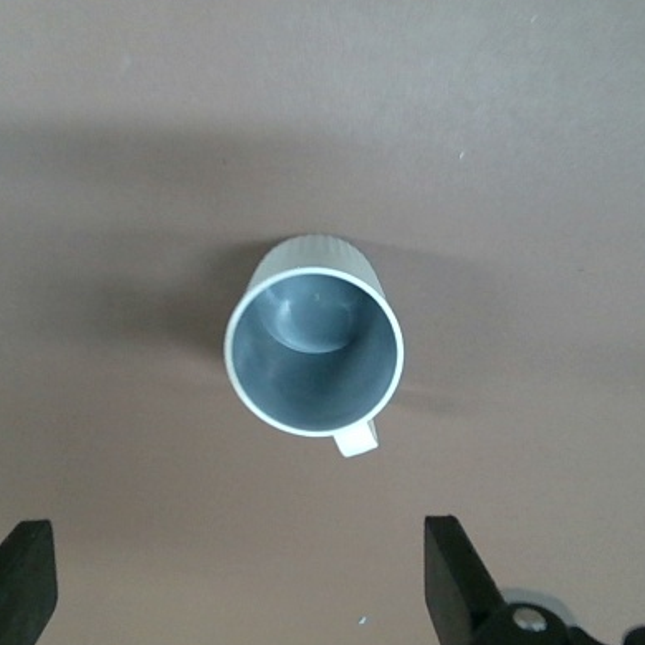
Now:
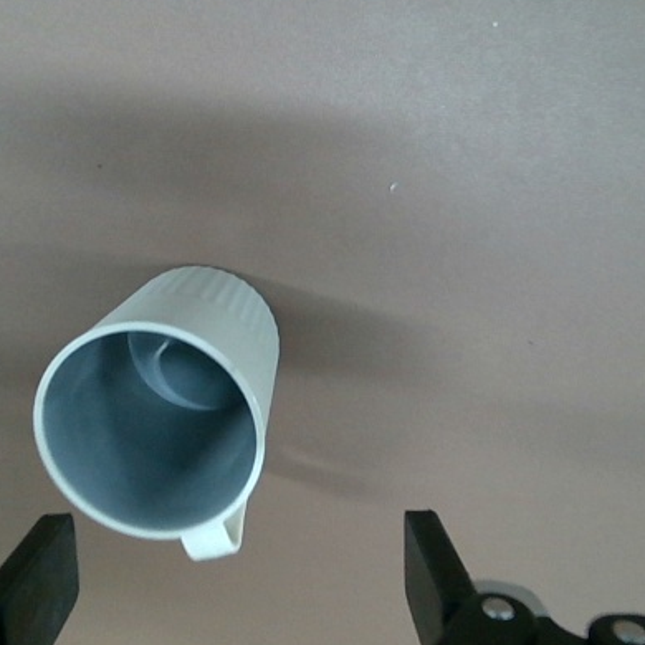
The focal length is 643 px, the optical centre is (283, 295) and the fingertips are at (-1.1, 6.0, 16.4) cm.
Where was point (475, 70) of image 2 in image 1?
[521, 56]
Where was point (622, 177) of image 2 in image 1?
[643, 129]
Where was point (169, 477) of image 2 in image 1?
[316, 397]
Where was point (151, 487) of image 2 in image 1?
[307, 403]
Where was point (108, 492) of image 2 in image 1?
[278, 409]
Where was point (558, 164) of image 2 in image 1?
[591, 124]
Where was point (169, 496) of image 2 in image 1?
[321, 409]
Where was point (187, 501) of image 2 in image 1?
[335, 411]
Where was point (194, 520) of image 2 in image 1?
[343, 422]
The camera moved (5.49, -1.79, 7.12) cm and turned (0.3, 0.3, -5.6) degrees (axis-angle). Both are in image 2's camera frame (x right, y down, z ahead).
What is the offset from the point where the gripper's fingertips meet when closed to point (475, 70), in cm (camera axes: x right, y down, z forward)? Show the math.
Same point in image 1: (521, 56)
Lens distortion: small
Corrected for the turn = (521, 56) rotated by (-0.3, -0.3, 5.6) degrees = (539, 84)
Shift in x = 539 - 475 = 64 px
Pixels from centre = 539 - 283 = 256 px
Depth = (focal length * move right - pixels from centre * move ahead) / shift = (643 * 5.49 - 256 * 7.12) / 64 = (3530.07 - 1822.72) / 64 = 1707.35 / 64 = 26.7 cm
Right of the camera = (x - centre x) * depth / focal length = (475 - 283) * 26.7 / 643 = 8.0 cm
Down from the camera = (y - centre y) * depth / focal length = (70 - 295) * 26.7 / 643 = -9.3 cm
From the fingertips = (right, down, depth) - fingertips = (8.0, -9.3, 26.7) - (-1.1, 6.0, 16.4) = (9.1, -15.3, 10.3) cm
Between the fingers? no
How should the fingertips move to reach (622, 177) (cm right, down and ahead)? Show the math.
Same point in image 1: (643, 129)
Lens distortion: small, but the parallax is too slight for a reliable depth
Depth ≈ 26.9 cm
Right of the camera = (x - centre x) * depth / focal length = (622 - 283) * 26.9 / 643 = 14.2 cm
Down from the camera = (y - centre y) * depth / focal length = (177 - 295) * 26.9 / 643 = -4.9 cm
From the fingertips = (right, down, depth) - fingertips = (14.2, -4.9, 26.9) - (-1.1, 6.0, 16.4) = (15.3, -10.9, 10.5) cm
Between the fingers? no
